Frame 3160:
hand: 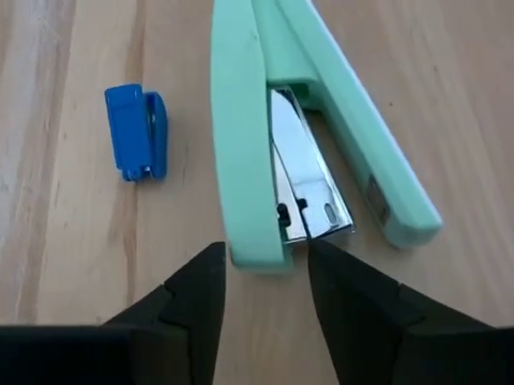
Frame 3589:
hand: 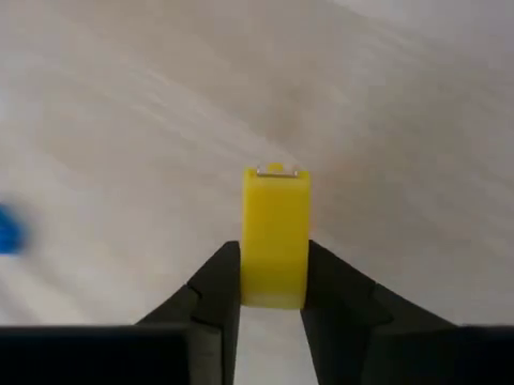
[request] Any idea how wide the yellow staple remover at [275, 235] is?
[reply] 1.7 centimeters
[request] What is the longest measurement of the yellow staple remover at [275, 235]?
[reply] 3.8 centimeters
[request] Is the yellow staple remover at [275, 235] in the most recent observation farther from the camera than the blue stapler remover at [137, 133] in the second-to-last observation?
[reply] nope
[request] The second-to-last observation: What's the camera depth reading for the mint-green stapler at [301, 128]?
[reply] 11.6 centimeters
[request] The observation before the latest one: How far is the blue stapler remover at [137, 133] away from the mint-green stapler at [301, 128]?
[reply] 6.9 centimeters
